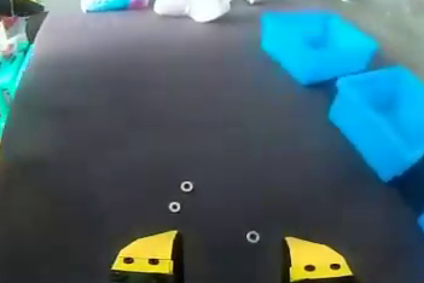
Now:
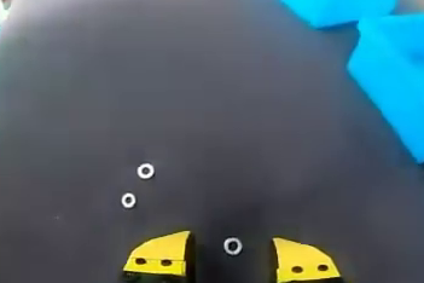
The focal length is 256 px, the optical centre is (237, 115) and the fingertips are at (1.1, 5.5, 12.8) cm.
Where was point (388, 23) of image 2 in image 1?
[360, 80]
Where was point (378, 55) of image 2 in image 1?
[353, 106]
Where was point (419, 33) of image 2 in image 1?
[386, 86]
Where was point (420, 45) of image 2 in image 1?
[387, 97]
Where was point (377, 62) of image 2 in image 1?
[352, 112]
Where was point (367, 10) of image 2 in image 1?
[345, 68]
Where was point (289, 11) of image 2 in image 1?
[283, 70]
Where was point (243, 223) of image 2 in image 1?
[257, 225]
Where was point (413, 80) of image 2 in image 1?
[380, 125]
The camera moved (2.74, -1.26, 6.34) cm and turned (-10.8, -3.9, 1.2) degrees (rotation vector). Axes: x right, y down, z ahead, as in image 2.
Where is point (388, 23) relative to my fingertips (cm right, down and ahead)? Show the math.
Match in image 1: (360, 80)
Lens distortion: too large to triangulate
Estimated depth ≈ 18.0 cm
Right of the camera ≈ 12.8 cm
Down from the camera ≈ -7.8 cm
From the fingertips = (right, down, depth) - fingertips = (12.8, -7.8, 18.0) - (1.1, 5.5, 12.8) = (11.7, -13.3, 5.2) cm
Between the fingers? no
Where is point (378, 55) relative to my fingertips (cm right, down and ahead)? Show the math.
Match in image 1: (353, 106)
Lens distortion: too large to triangulate
Estimated depth ≈ 17.1 cm
Right of the camera ≈ 10.8 cm
Down from the camera ≈ -4.7 cm
From the fingertips = (right, down, depth) - fingertips = (10.8, -4.7, 17.1) - (1.1, 5.5, 12.8) = (9.7, -10.2, 4.3) cm
Between the fingers? no
